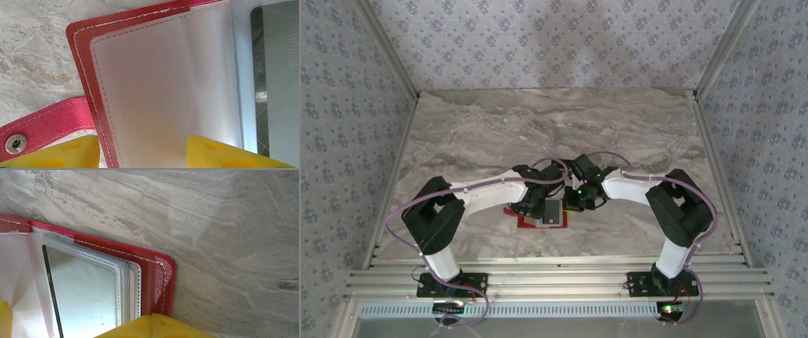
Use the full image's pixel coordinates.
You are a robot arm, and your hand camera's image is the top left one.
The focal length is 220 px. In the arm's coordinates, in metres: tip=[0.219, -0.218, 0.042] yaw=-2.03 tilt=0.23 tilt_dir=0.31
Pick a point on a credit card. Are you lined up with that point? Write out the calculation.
Credit card: at (286, 76)
Going straight down, the gripper lands at: (143, 144)
Gap right in the picture ≈ 0.058 m
Gap up in the picture ≈ 0.029 m
Picture right, in the arm's axes = (cos(yaw), sin(yaw)) = (cos(-2.03), sin(-2.03)) = (-0.443, -0.896)
Picture up, in the arm's axes = (-sin(yaw), cos(yaw)) = (0.896, -0.443)
Move = gap right × picture right + gap up × picture up = 0.058 × (-0.443, -0.896) + 0.029 × (0.896, -0.443) = (0.000, -0.065) m
Target = tip + move = (0.219, -0.218) + (0.000, -0.065) = (0.219, -0.283) m
Distance to move = √(0.000² + (-0.065)²) = 0.065 m
Lined up (within 0.02 m)? 0.065 ≥ 0.02, so no
